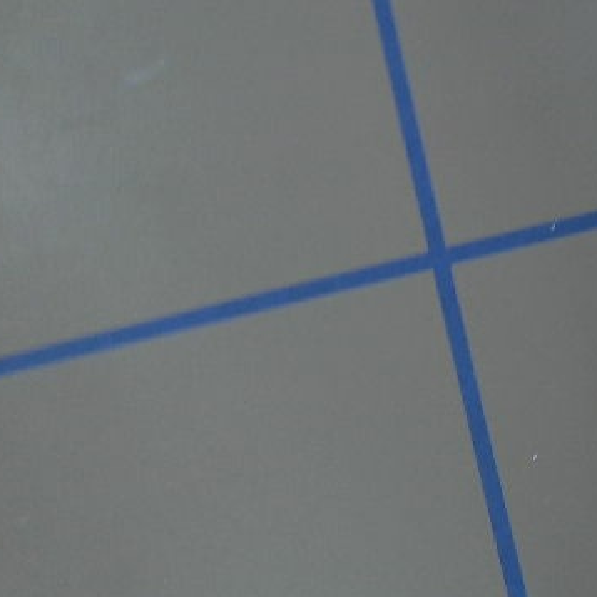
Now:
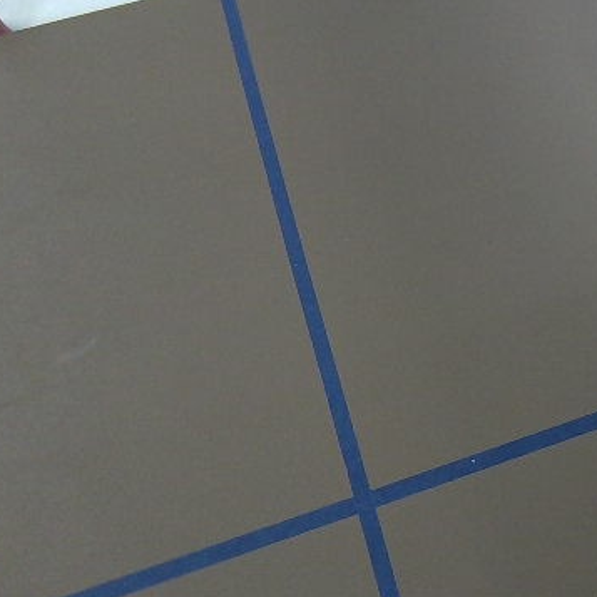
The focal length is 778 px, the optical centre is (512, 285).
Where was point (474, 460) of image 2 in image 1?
[555, 227]
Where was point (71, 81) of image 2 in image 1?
out of view
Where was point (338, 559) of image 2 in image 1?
[411, 311]
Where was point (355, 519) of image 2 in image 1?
[429, 274]
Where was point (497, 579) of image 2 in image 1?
[569, 345]
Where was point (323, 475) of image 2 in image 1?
[399, 227]
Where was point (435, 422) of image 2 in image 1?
[517, 183]
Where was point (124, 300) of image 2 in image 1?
[190, 22]
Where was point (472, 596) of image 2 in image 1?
[542, 359]
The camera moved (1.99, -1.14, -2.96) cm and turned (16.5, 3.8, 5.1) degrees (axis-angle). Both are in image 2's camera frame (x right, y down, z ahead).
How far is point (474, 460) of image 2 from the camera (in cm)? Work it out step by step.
In image 1: (555, 227)
Lens distortion: small
Corrected for the turn = (555, 227) rotated by (-16.5, -3.8, -5.1) degrees = (508, 452)
Parallax in x = 508 − 474 = 34 px
Pixels from centre = 508 − 512 = -4 px
Depth = (focal length × move right − pixels from centre × move ahead) ÷ parallax = (778 × 1.99 − (-4) × (-2.96)) ÷ 34 = (1548.22 − 11.84) ÷ 34 = 1536.38 ÷ 34 = 45.2 cm
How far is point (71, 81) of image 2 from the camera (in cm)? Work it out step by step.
In image 1: out of view, so can't triangulate
Depth by eye ≈ 54.0 cm
